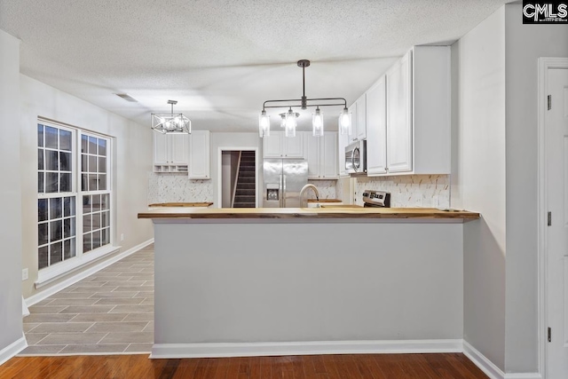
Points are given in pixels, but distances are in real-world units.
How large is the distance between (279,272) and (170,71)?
83.6 inches

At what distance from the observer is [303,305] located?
2.34 metres

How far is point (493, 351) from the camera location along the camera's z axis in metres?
2.03

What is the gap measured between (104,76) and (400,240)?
3181 mm

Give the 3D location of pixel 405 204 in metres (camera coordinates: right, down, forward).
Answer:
(1.26, 0.16, 3.29)

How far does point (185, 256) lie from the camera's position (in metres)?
2.29

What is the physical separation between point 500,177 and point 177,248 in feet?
7.13

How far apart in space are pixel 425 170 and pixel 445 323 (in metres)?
1.15

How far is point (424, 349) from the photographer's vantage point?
233cm

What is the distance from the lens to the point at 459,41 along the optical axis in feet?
7.71

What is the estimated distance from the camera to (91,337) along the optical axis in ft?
8.46

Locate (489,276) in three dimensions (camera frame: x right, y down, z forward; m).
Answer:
(1.34, 0.57, 2.06)

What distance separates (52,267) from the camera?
12.2 ft

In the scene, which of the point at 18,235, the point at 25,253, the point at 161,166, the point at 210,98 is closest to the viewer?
the point at 18,235

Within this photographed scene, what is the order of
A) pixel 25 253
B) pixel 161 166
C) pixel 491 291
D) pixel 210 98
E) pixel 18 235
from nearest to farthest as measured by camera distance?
pixel 491 291 < pixel 18 235 < pixel 25 253 < pixel 210 98 < pixel 161 166

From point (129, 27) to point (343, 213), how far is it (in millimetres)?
1957

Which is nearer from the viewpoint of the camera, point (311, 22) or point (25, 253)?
point (311, 22)

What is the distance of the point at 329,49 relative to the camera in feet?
8.31

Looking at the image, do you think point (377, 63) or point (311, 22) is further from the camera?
point (377, 63)

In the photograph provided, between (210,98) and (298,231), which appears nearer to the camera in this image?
(298,231)

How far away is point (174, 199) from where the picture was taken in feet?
21.3

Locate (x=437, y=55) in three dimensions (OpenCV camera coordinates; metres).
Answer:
(1.19, -1.04, 2.46)

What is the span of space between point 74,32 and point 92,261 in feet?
10.5
